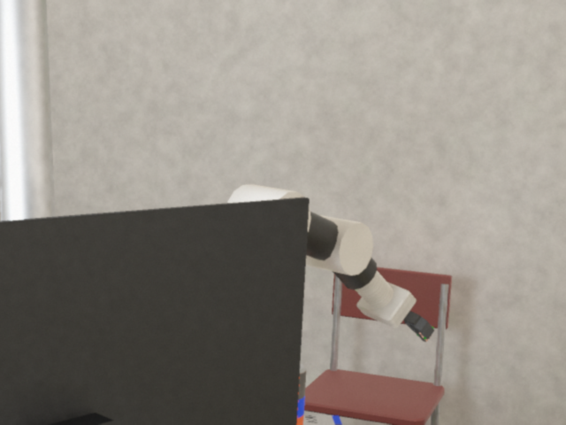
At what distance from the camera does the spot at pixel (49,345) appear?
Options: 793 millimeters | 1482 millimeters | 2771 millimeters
793 millimeters
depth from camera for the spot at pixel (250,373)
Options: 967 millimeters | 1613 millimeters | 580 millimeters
967 millimeters
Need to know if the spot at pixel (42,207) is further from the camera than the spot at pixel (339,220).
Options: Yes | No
No
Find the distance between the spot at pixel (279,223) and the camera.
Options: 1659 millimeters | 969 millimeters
969 millimeters
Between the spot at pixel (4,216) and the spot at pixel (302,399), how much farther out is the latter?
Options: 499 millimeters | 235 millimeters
499 millimeters
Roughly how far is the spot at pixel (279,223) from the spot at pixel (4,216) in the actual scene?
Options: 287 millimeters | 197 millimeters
287 millimeters
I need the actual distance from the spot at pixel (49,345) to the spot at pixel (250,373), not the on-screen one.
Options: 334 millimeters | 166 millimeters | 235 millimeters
235 millimeters
